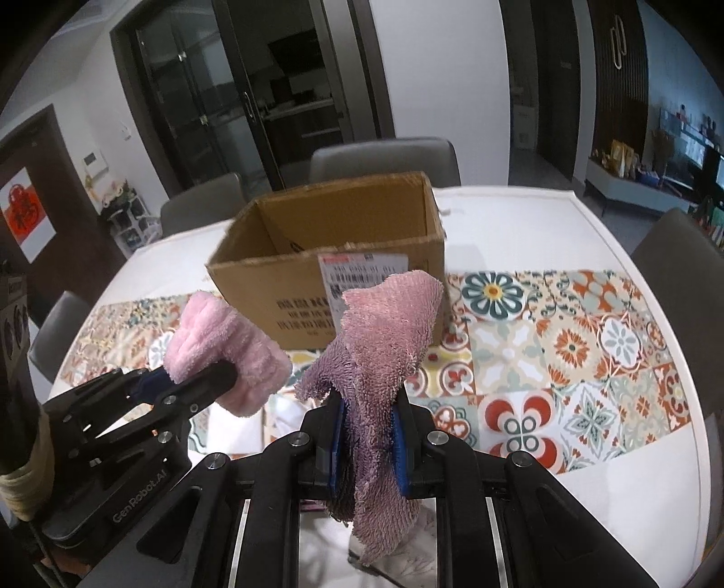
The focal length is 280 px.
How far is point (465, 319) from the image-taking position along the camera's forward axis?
0.334 meters

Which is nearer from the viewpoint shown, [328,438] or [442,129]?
[328,438]

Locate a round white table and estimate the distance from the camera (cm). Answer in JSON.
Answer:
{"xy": [521, 226], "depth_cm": 44.2}

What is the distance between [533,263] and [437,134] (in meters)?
1.088

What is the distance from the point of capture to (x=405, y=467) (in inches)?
2.70

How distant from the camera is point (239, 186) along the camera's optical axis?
2.194 ft

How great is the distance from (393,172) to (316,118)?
2.884 m

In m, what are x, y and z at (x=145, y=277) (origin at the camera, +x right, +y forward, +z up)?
(-0.627, 0.608, 0.099)

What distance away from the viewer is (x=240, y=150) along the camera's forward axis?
240.0 centimetres

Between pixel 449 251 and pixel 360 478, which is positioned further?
pixel 449 251

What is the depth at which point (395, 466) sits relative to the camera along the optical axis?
3.15 inches

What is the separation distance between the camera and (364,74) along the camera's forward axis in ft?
3.311

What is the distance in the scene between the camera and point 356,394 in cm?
9.9

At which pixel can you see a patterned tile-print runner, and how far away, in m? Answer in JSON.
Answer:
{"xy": [587, 343], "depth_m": 0.269}

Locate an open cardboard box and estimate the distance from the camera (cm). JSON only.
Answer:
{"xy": [325, 239], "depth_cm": 37.7}

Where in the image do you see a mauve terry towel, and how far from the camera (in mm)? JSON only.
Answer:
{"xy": [385, 334], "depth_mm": 115}

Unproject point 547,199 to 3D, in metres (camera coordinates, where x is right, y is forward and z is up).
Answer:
(0.409, 0.496, 0.253)

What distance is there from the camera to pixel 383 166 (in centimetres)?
59.6

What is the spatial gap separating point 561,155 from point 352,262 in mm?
3134

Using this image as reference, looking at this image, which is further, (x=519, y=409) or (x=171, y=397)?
(x=519, y=409)

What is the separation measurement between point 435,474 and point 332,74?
5.611 ft

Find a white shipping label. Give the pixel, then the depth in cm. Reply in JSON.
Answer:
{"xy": [362, 271], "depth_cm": 23.2}
